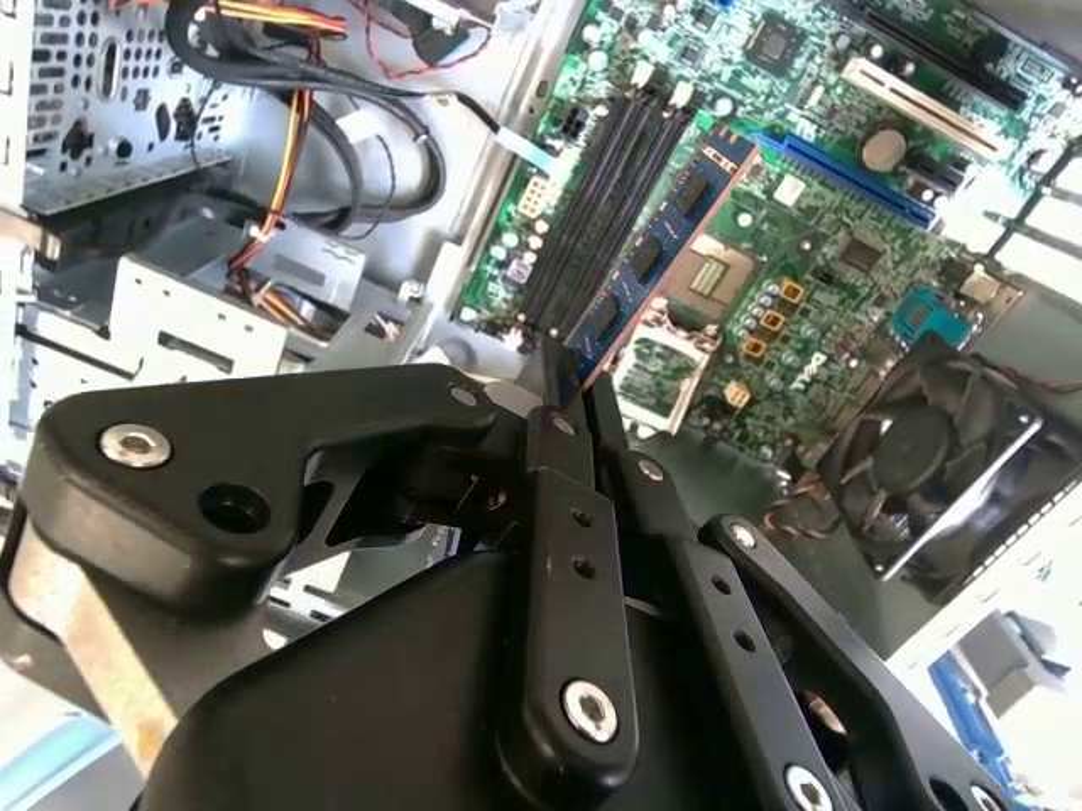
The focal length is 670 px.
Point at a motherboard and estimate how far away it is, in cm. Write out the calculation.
Location: (907, 125)
Edges: (546, 108), (1005, 305)
Apparent span = √((1005 - 546)² + (305 - 108)²) = 499 px
Physical span ≈ 24.9 cm
Depth = focal length · physical span / apparent span = 670 · 24.9 / 499 = 33.4 cm
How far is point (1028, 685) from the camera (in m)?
0.33
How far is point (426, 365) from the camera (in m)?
0.11
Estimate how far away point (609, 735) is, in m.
0.06
